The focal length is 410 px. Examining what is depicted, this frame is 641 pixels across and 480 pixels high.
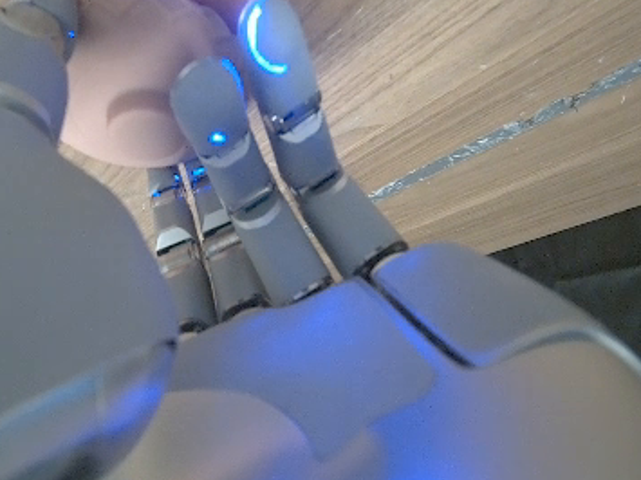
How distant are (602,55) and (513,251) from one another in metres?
0.313

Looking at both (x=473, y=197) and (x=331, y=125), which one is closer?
(x=331, y=125)

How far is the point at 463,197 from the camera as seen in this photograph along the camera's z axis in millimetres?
382

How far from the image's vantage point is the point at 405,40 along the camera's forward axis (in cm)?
20.3

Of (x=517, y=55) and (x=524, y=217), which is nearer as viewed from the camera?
(x=517, y=55)

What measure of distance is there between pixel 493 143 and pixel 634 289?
26.7 centimetres

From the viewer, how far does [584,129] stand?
12.40 inches

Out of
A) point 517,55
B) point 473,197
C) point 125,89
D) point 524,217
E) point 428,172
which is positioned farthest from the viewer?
point 524,217

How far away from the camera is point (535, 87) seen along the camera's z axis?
0.855ft

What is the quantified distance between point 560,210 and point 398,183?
20.6 cm

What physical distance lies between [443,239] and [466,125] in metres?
0.202

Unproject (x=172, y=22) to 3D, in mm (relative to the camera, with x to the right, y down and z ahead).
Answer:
(-43, -59, 109)

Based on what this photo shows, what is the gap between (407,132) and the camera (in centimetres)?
27.4

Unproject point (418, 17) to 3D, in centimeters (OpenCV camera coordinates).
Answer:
(4.2, -9.3, 19.2)

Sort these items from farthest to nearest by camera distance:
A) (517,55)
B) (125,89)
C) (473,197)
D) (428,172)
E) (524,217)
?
(524,217) → (473,197) → (428,172) → (517,55) → (125,89)

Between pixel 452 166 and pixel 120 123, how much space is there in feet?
0.874

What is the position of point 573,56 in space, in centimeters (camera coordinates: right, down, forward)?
(13.0, -9.0, 24.4)

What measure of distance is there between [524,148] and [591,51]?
87mm

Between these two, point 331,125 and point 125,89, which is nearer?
point 125,89

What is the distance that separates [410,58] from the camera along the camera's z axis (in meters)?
0.215

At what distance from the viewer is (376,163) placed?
0.989 ft

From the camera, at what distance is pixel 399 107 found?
0.249 meters

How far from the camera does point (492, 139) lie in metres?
0.304
